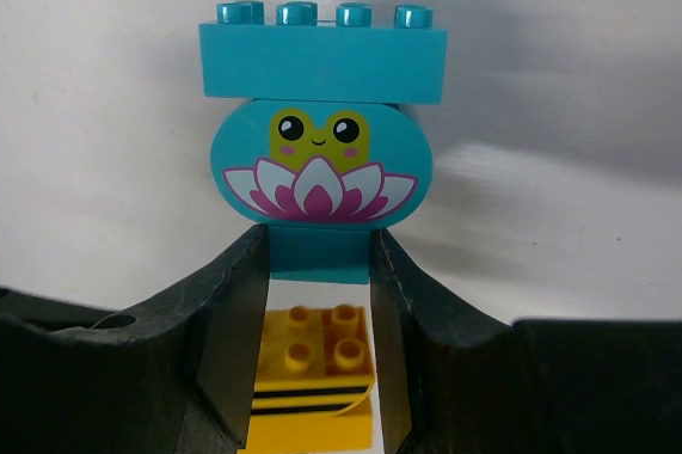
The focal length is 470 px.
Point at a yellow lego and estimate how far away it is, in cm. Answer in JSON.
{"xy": [315, 379], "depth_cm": 14.9}
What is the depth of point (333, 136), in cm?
12.7
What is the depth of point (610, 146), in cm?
15.8
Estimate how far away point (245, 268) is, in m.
0.108
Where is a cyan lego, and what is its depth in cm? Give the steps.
Location: (346, 59)
Opposite edges: (200, 49), (445, 55)
Span in the image = sqrt((445 - 200)^2 + (55 - 49)^2) = 245 px
Actual span ≈ 6.3 cm
Depth = focal length * actual span / span in the image = 470 * 6.3 / 245 = 12.1 cm
